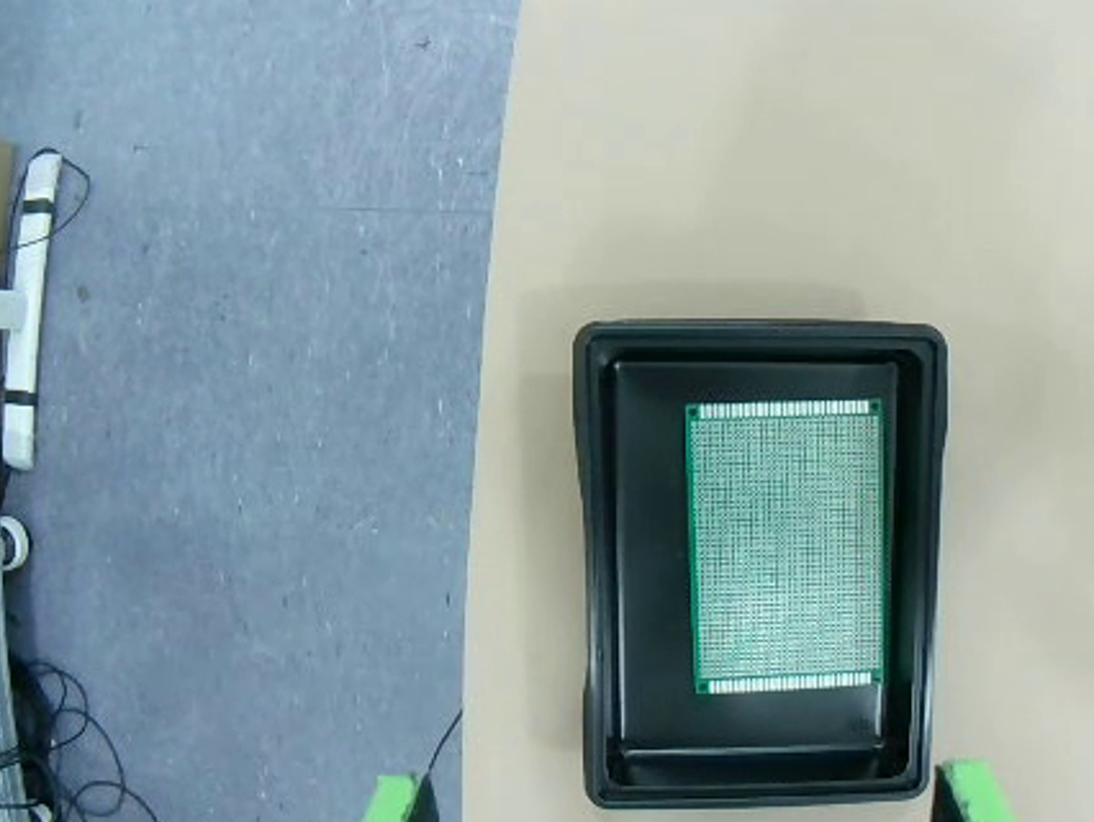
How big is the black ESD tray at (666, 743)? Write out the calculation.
True size ≈ 18.9 cm
Edges: (758, 322), (758, 805)
Size in pixels = 805 - 322 = 483 px
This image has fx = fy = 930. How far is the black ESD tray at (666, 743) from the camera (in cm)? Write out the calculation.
Distance from the camera = focal length × true size / size in pixels = 930 × 18.9 / 483 = 36.4 cm
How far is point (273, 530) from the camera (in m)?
1.234
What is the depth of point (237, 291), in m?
1.186
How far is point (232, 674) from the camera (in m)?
1.262
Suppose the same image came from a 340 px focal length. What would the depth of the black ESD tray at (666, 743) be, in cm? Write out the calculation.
Distance from the camera = focal length × true size / size in pixels = 340 × 18.9 / 483 = 13.3 cm
